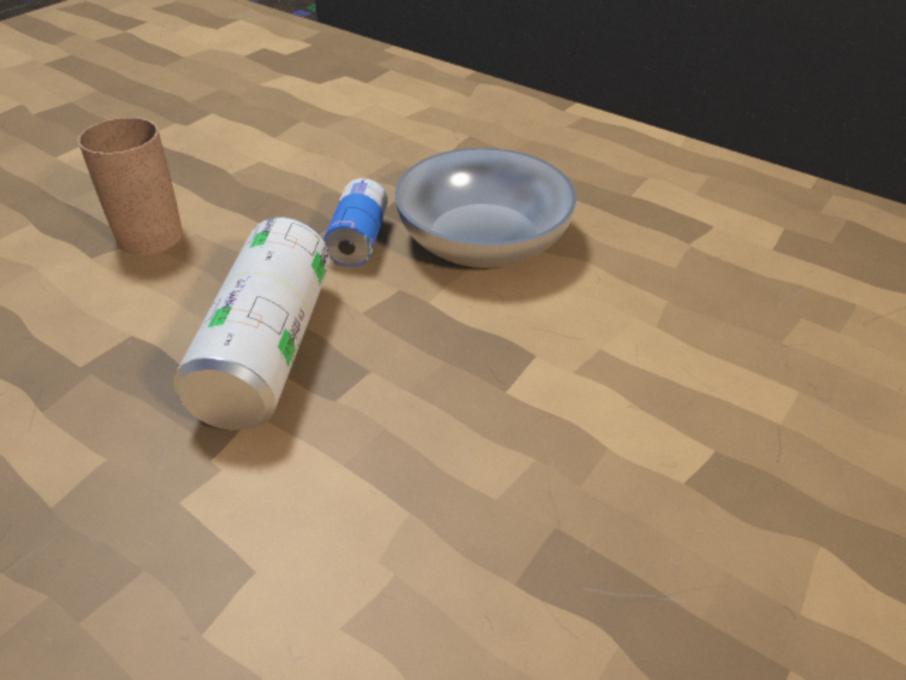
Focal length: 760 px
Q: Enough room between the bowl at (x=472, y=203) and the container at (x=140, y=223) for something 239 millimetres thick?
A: no
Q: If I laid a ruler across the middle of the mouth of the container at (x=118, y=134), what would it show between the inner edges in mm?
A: about 47 millimetres
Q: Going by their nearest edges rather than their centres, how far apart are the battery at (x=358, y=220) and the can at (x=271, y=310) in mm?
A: about 19 millimetres
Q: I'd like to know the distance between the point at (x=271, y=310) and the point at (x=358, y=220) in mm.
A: about 120 millimetres
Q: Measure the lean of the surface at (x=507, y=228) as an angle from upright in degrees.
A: about 90°
